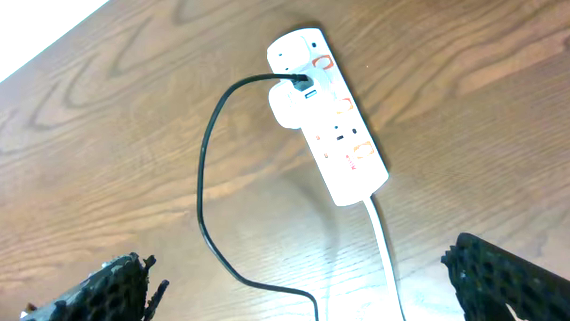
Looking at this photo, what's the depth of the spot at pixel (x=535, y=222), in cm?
30.8

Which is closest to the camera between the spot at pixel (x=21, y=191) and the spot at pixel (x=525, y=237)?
spot at pixel (x=525, y=237)

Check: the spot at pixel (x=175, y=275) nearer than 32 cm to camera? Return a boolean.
False

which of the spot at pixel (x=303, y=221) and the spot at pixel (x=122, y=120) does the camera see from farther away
spot at pixel (x=122, y=120)

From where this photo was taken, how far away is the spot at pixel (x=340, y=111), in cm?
34.1

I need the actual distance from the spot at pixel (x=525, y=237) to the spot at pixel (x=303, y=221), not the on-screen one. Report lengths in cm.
23.6

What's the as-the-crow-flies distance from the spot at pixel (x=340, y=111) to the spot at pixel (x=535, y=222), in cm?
23.0

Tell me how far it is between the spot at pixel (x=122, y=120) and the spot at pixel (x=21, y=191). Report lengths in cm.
25.5

